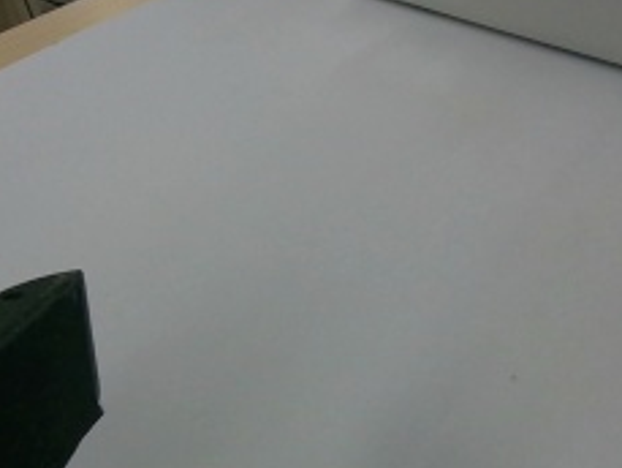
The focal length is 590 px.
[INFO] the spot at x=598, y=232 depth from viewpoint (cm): 25.0
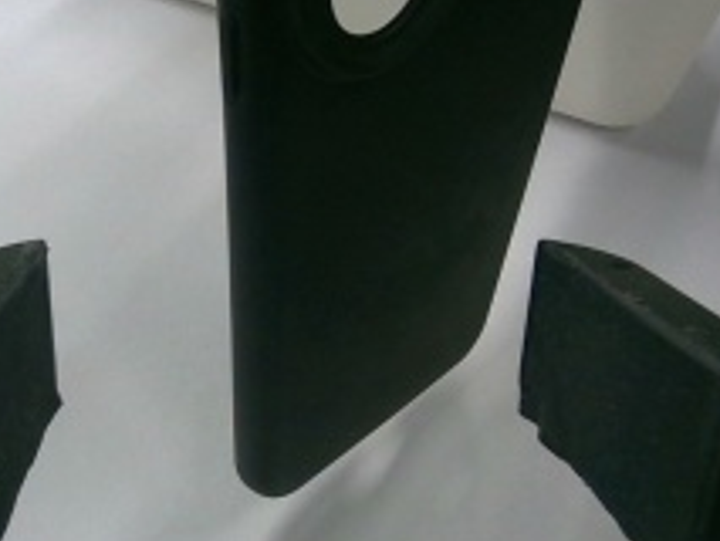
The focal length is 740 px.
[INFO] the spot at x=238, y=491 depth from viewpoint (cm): 18.5
